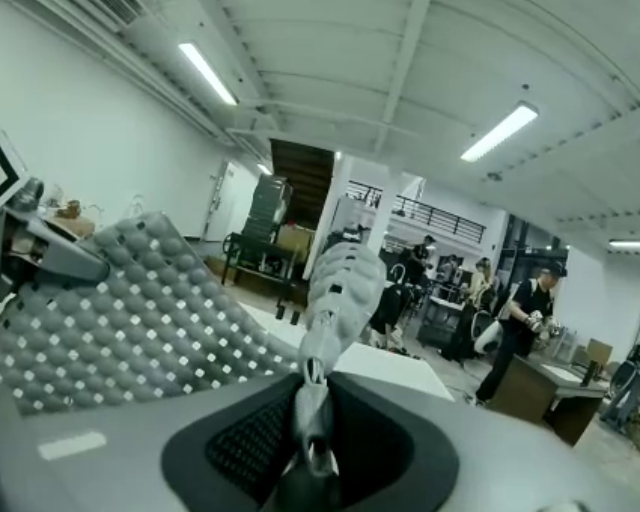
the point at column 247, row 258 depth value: 3.467 m.
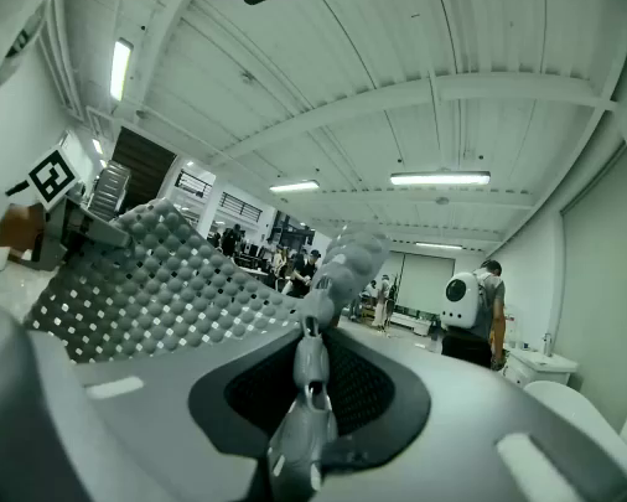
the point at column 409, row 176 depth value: 1.832 m.
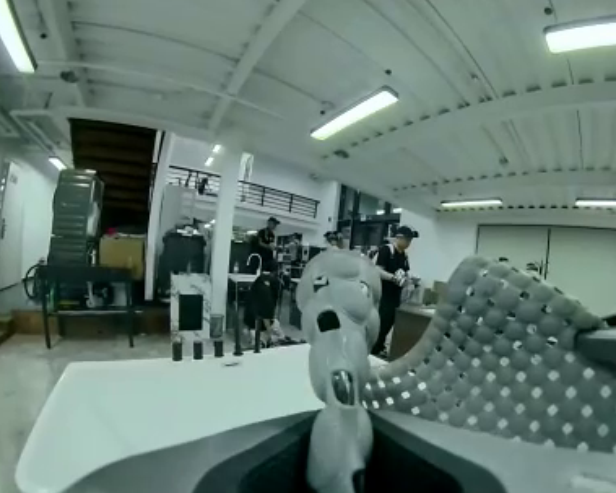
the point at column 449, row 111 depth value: 1.885 m.
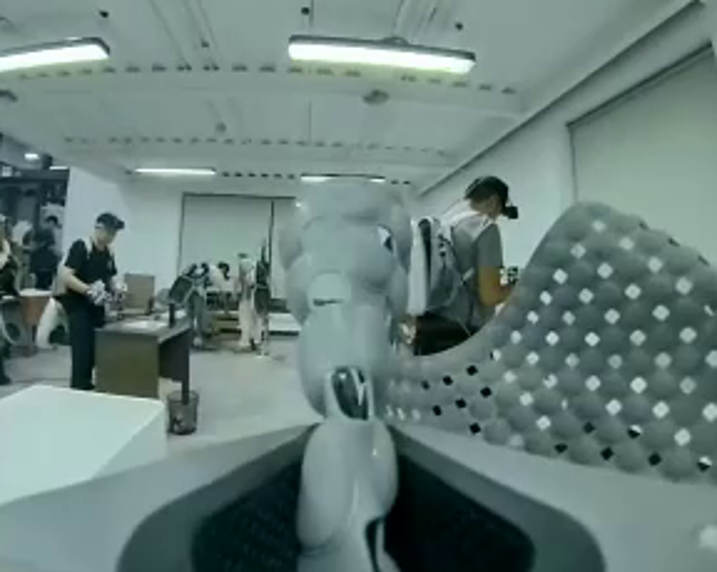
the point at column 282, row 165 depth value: 3.901 m.
